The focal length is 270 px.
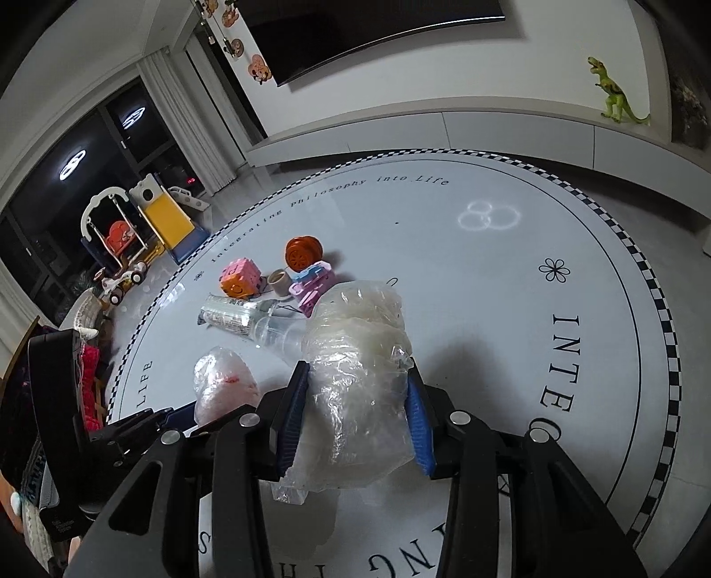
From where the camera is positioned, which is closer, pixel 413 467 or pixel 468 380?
pixel 413 467

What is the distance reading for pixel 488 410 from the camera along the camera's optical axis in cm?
14.7

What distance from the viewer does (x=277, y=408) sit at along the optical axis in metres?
0.085

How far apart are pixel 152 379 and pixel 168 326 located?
3.96 inches

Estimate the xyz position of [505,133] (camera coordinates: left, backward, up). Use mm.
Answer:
(-565, -783, 633)

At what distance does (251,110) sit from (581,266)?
396.6 centimetres

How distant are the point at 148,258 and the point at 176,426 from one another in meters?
2.969

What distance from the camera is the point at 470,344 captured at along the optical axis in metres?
0.182

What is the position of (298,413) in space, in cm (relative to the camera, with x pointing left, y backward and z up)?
(2.2, -9.4, -4.2)

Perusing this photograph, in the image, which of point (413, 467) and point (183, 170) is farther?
point (183, 170)

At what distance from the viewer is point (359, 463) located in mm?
91

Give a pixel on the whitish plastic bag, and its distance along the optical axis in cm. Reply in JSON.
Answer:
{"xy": [355, 355], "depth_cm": 11.3}

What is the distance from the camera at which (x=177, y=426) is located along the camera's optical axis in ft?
0.511

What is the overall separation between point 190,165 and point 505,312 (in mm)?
3744

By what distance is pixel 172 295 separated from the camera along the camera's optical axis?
42.8 cm

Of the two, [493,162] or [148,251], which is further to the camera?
[148,251]

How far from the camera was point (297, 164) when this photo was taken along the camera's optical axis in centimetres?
232.8

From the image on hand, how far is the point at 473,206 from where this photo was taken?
0.940ft
